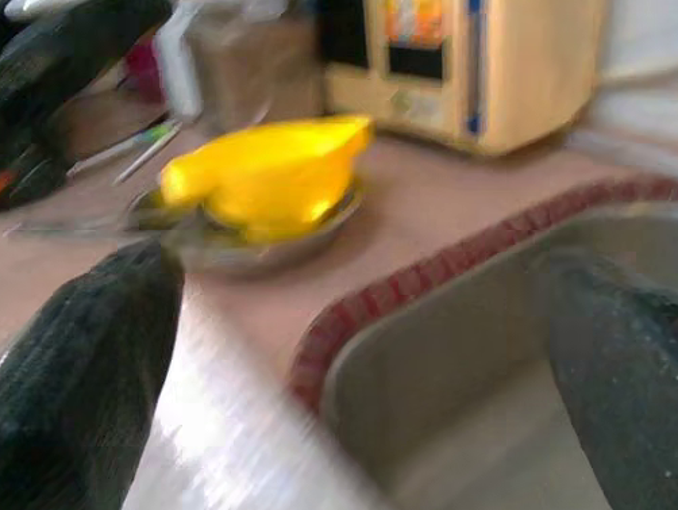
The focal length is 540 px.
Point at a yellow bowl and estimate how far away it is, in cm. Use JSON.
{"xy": [269, 180], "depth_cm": 32.4}
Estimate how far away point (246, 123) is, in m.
0.523
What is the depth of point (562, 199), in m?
0.385
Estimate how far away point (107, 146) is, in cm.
57.9
